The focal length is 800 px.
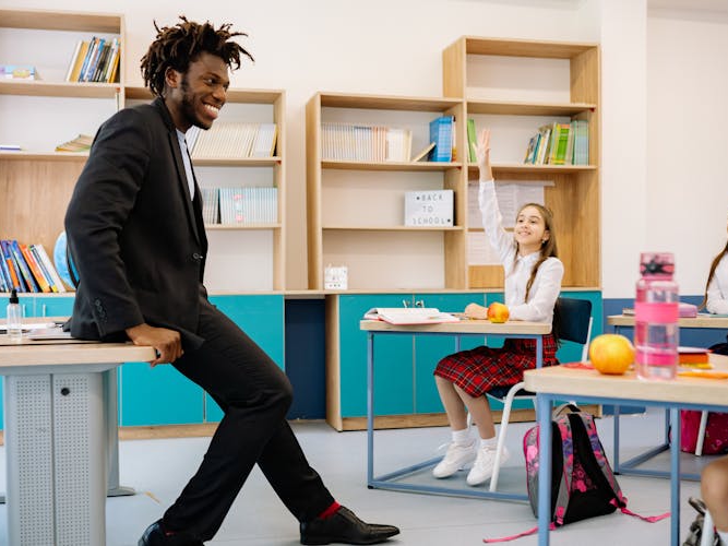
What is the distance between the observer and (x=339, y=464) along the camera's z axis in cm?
379

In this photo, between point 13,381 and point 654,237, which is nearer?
point 13,381

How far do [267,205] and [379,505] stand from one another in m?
2.16

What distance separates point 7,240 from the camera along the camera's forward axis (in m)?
4.47

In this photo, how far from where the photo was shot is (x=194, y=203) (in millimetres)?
2287

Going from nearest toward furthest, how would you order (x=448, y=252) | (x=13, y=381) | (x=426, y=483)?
(x=13, y=381)
(x=426, y=483)
(x=448, y=252)

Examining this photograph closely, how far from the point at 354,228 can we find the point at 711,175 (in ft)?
9.10

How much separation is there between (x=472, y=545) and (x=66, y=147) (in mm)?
3182

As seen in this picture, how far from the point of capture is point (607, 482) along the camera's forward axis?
117 inches

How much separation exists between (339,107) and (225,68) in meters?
2.83

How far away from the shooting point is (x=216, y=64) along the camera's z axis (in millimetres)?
2253

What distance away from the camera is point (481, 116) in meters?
5.30

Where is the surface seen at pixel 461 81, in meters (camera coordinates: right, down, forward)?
(0.60, -1.18, 4.91)

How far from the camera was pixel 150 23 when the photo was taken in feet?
15.7

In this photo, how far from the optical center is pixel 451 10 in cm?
526

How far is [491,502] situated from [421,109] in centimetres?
282

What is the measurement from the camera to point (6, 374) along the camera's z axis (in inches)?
71.8

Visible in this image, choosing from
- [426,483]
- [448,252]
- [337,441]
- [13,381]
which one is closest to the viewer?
[13,381]

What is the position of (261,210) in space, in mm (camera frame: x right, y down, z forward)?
(-606, -371, 4693)

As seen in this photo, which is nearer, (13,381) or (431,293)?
(13,381)

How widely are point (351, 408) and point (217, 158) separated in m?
1.65

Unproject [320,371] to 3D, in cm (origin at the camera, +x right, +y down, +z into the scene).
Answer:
(-28, 62, 502)

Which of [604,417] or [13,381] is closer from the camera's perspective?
[13,381]
